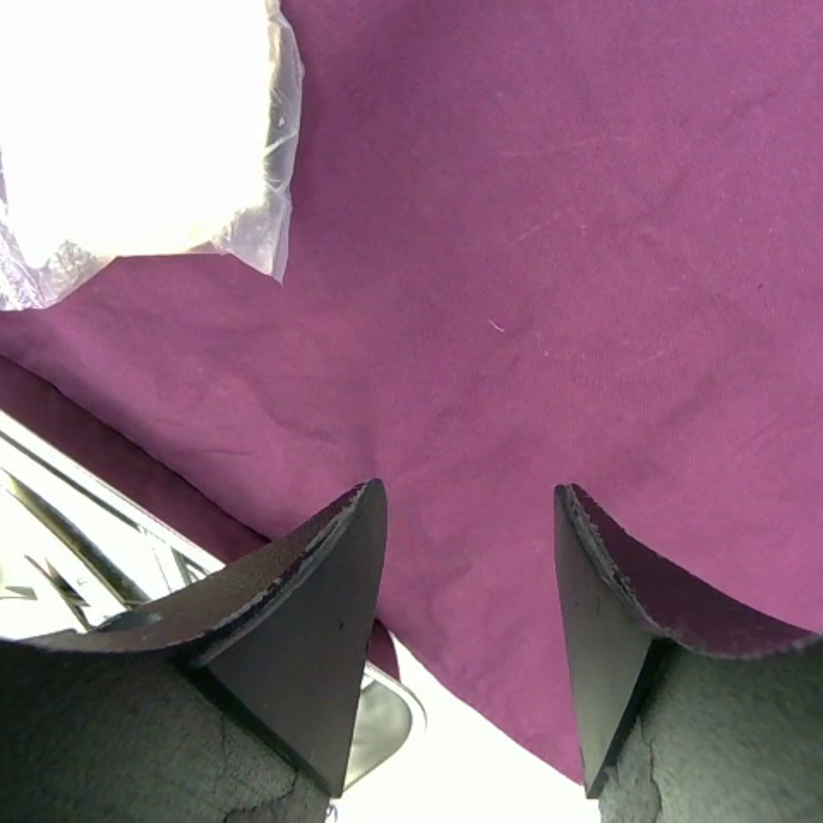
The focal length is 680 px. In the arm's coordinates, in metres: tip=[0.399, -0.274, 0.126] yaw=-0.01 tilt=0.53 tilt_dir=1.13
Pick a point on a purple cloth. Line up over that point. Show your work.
Purple cloth: at (696, 261)
Spot straight below the gripper: (414, 351)
Error right in the picture ≈ 0.109 m
Error up in the picture ≈ 0.029 m
Picture right, in the arm's axes = (cos(yaw), sin(yaw)) = (cos(-0.01), sin(-0.01)) = (1.000, -0.010)
Picture up, in the arm's axes = (-sin(yaw), cos(yaw)) = (0.010, 1.000)
Move = error right × picture right + error up × picture up = 0.109 × (1.000, -0.010) + 0.029 × (0.010, 1.000) = (0.109, 0.028) m
Goal = tip + move = (0.399, -0.274) + (0.109, 0.028) = (0.508, -0.246) m
Length of the move = √(0.109² + 0.028²) = 0.113 m
Lined up to begin with (within 0.02 m)? 0.113 ≥ 0.02, so no
